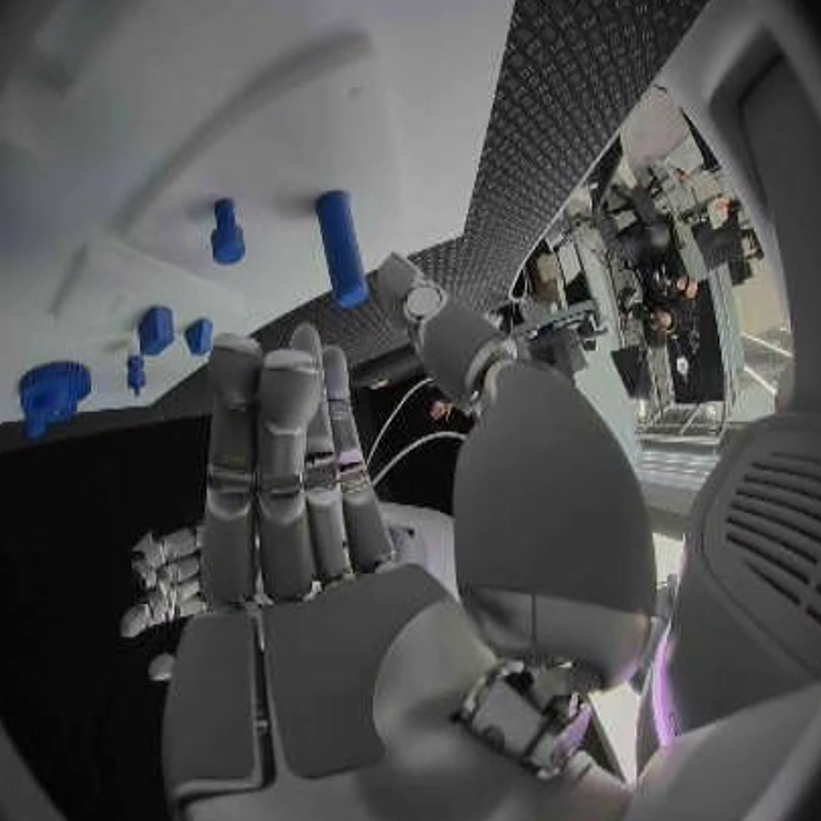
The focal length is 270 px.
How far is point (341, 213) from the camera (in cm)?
10.8
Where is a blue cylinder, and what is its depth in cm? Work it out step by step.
Position in the image: (335, 213)
Opposite edges: (330, 191), (353, 305)
Apparent size = sqrt((353 - 330)^2 + (305 - 191)^2) = 116 px
Actual size ≈ 4.6 cm
Distance = focal length * actual size / apparent size = 270 * 4.6 / 116 = 10.7 cm
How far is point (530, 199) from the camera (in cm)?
18.2
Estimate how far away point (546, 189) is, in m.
0.172
